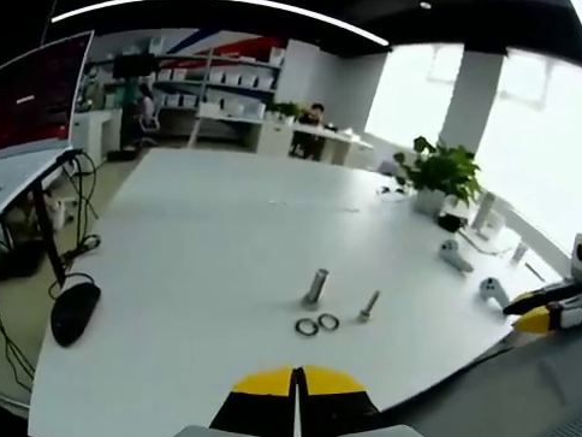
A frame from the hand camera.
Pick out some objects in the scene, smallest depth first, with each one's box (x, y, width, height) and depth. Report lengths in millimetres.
1. metal cylinder: [302, 268, 26, 40]; 397 mm
2. white game controller: [480, 277, 31, 31]; 527 mm
3. white game controller: [439, 240, 35, 33]; 656 mm
4. green potted plant: [393, 137, 88, 80]; 904 mm
5. computer monitor: [113, 54, 46, 24]; 2375 mm
6. green potted plant: [266, 101, 17, 19]; 3173 mm

